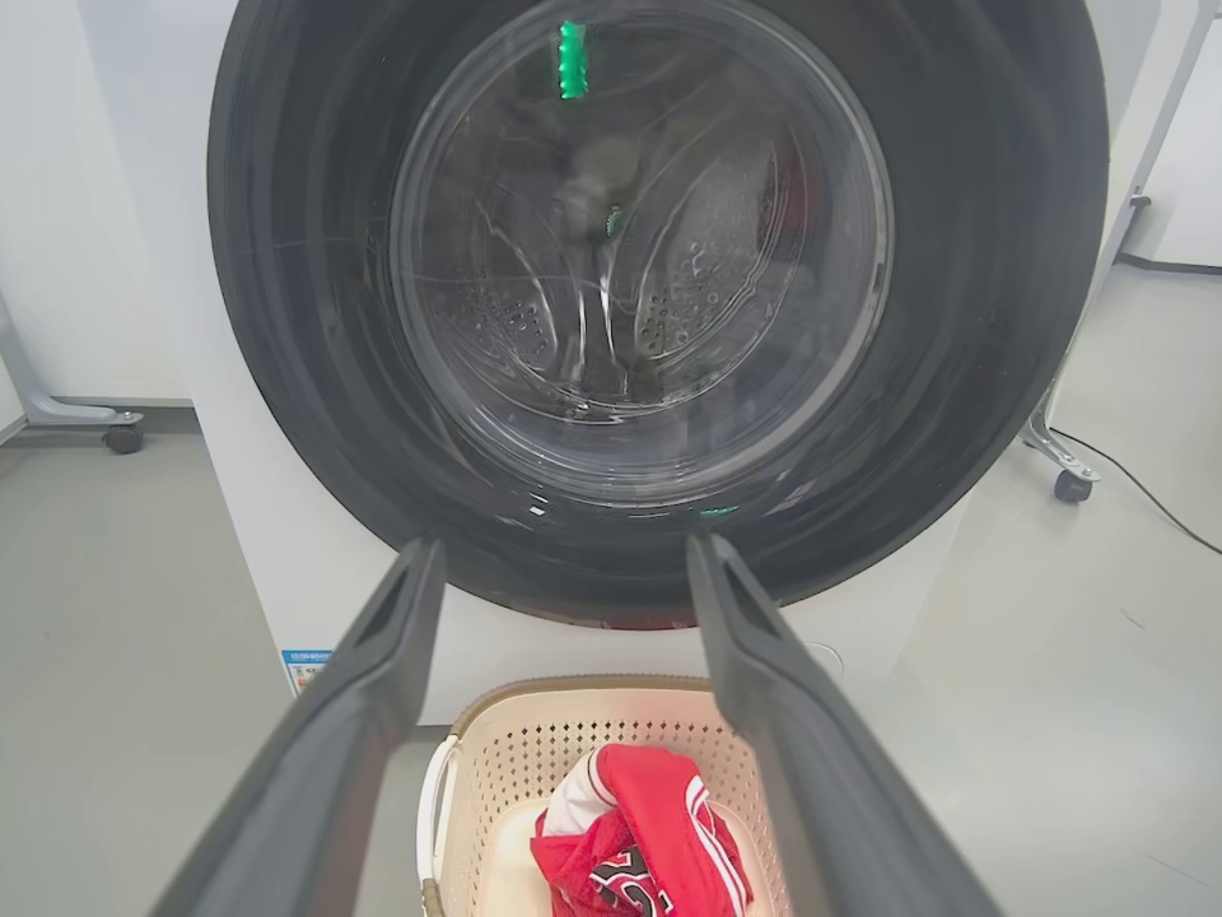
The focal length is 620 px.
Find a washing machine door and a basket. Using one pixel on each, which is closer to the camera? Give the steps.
Washing machine door: at (962, 255), depth ≈ 30.8 cm
Basket: at (556, 745), depth ≈ 49.3 cm
Compare the depths: 30.8 < 49.3
Answer: washing machine door
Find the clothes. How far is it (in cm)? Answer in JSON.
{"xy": [647, 828], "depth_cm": 38.6}
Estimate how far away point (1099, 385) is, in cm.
136.3
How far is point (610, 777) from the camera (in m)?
0.415
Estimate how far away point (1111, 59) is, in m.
0.304
